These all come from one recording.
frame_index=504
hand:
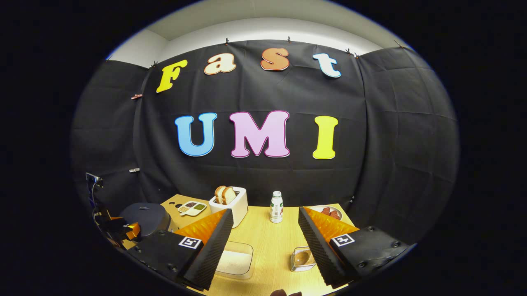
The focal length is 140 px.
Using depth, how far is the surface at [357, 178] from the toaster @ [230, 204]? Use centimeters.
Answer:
Around 91.2 centimeters.
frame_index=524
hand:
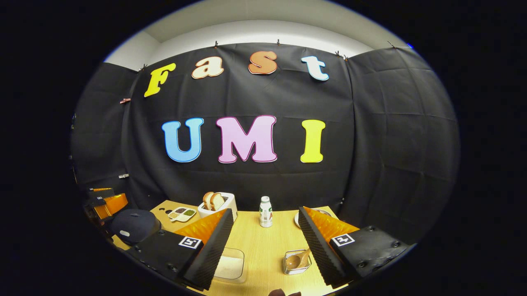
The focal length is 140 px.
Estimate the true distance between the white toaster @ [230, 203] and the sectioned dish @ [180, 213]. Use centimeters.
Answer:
Around 36.7 centimeters.
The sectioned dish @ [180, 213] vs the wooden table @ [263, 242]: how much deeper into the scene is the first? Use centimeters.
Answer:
Around 14.7 centimeters.
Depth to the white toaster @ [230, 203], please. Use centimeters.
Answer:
Around 57.1 centimeters.
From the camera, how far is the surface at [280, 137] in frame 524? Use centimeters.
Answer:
Around 79.2 centimeters.
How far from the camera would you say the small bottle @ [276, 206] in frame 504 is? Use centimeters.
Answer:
Around 54.1 centimeters.
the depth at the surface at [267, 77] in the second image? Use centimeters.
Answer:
Around 75.1 centimeters.
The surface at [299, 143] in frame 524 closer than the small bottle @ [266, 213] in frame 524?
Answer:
No.
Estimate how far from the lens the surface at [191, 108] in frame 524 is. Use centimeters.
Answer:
Around 73.2 centimeters.
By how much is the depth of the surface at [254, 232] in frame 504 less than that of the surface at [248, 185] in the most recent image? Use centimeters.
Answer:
31.9 centimeters.
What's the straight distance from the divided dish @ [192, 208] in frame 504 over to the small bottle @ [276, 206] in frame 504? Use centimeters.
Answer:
Around 50.5 centimeters.
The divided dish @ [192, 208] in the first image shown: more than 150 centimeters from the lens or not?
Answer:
No.
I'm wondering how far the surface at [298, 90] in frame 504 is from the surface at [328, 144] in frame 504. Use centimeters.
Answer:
Around 44.3 centimeters.
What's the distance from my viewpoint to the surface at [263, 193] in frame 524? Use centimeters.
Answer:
Around 81.9 centimeters.
